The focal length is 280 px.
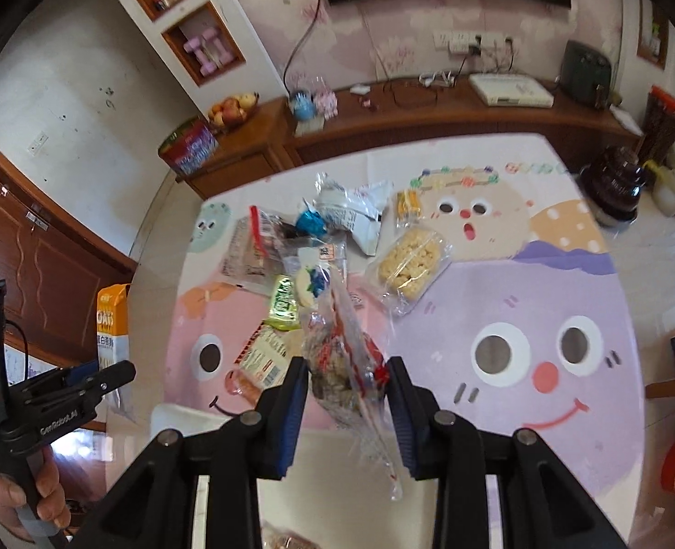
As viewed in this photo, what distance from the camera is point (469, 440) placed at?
6.4 cm

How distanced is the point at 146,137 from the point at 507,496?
2753 mm

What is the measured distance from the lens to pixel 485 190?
33.5 cm

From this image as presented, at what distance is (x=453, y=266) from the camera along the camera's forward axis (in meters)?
0.303

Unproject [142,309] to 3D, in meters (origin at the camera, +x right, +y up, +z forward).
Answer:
(-1.270, -0.207, 1.499)

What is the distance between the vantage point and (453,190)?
0.351 m

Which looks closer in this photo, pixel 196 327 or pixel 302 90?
pixel 196 327

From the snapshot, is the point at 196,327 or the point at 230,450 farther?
the point at 196,327

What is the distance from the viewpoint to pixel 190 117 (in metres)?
2.277

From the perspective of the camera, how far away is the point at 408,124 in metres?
0.947

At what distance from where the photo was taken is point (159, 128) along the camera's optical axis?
1923mm

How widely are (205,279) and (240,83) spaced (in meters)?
1.131

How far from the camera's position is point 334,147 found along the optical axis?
1.097m

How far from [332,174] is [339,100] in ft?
3.152

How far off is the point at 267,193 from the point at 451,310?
35.7 cm

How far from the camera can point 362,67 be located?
1.075m

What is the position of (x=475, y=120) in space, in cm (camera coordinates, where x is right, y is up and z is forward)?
(52.0, 60.2, 86.8)

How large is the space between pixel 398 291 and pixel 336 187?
0.148 meters

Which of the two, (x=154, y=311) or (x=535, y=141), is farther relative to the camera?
(x=154, y=311)

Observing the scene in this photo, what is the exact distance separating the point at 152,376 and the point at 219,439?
160.7 cm

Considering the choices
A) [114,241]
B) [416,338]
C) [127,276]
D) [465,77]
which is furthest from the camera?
[127,276]

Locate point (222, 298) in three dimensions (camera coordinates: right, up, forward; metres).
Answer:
(-0.172, -0.034, 0.394)

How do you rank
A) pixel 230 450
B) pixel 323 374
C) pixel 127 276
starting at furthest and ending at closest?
pixel 127 276
pixel 323 374
pixel 230 450
